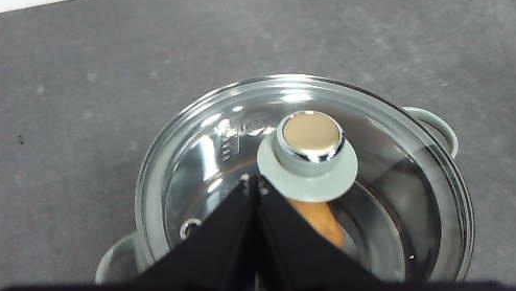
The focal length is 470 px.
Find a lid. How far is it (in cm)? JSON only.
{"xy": [403, 210], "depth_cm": 41.4}
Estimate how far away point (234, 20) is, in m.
0.736
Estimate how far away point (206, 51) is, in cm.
68.0
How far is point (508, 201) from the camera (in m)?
0.509
